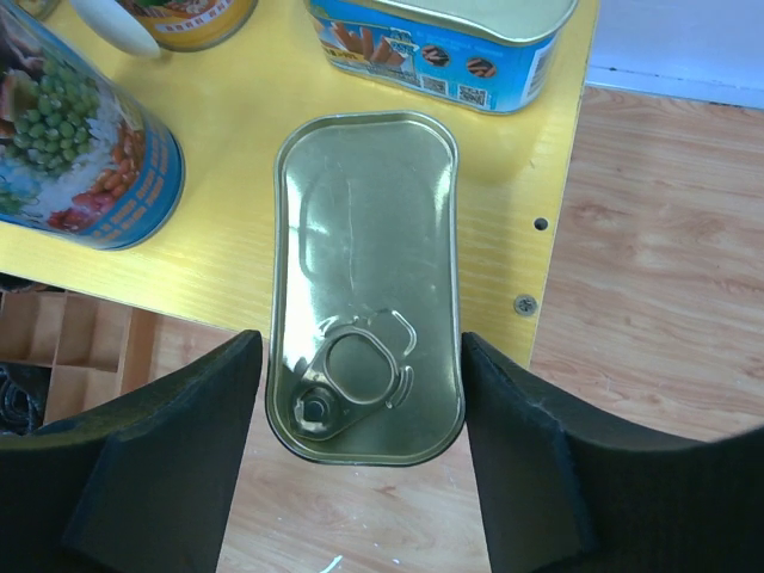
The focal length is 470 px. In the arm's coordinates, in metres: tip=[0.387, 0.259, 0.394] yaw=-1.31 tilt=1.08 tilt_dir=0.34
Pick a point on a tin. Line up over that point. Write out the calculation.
Tin: at (364, 379)
Spot straight below the gripper: (358, 344)
Gap right in the picture ≈ 0.004 m
Gap up in the picture ≈ -0.011 m
Picture right, in the arm's axes = (cos(yaw), sin(yaw)) = (cos(-1.31), sin(-1.31)) = (0.258, -0.966)
Picture up, in the arm's axes = (-sin(yaw), cos(yaw)) = (0.966, 0.258)
Move = gap right × picture right + gap up × picture up = 0.004 × (0.258, -0.966) + (-0.011) × (0.966, 0.258) = (-0.010, -0.007) m
Goal = tip + move = (0.387, 0.259) + (-0.010, -0.007) = (0.377, 0.252) m
Length of the move = √((-0.010)² + (-0.007)²) = 0.012 m
Already lined up (within 0.02 m)? 0.012 < 0.02, so yes
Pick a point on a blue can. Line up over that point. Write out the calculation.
Blue can: at (91, 166)
Spot straight below the gripper: (358, 344)
Gap right in the picture ≈ -0.087 m
Gap up in the picture ≈ 0.058 m
Picture right, in the arm's axes = (cos(yaw), sin(yaw)) = (cos(-1.31), sin(-1.31)) = (0.258, -0.966)
Picture up, in the arm's axes = (-sin(yaw), cos(yaw)) = (0.966, 0.258)
Move = gap right × picture right + gap up × picture up = -0.087 × (0.258, -0.966) + 0.058 × (0.966, 0.258) = (0.034, 0.099) m
Goal = tip + move = (0.387, 0.259) + (0.034, 0.099) = (0.421, 0.358) m
Length of the move = √(0.034² + 0.099²) = 0.105 m
Already lined up (within 0.02 m)? 0.105 ≥ 0.02, so no
